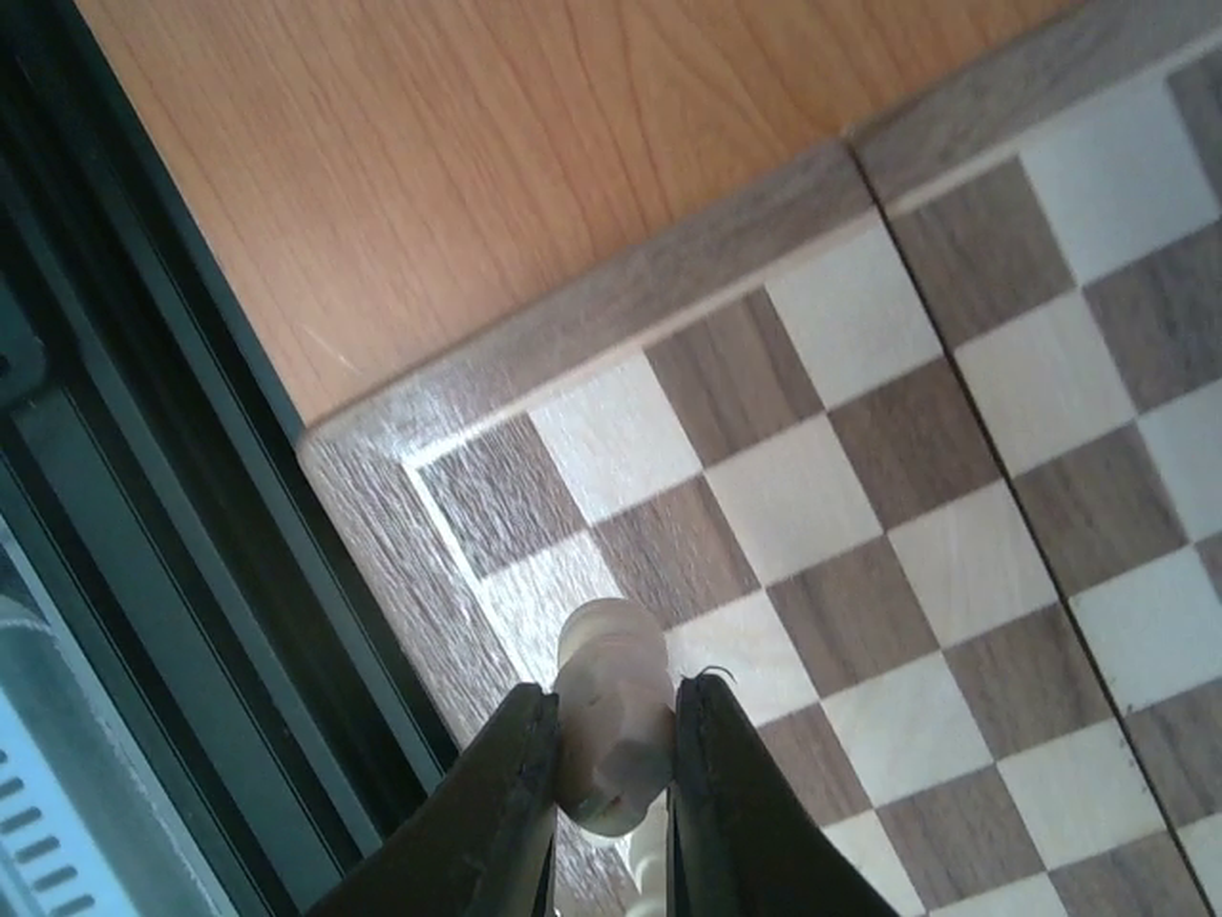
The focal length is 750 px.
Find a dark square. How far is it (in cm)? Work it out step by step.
Position in the image: (909, 434)
Edges: (886, 384), (942, 503)
Span in the image = √((942 − 886)² + (503 − 384)²) = 132 px
Actual span ≈ 2.9 cm
Depth = focal length × actual span / span in the image = 750 × 2.9 / 132 = 16.5 cm
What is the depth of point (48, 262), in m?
0.211
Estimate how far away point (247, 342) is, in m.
0.228
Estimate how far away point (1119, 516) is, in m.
0.161
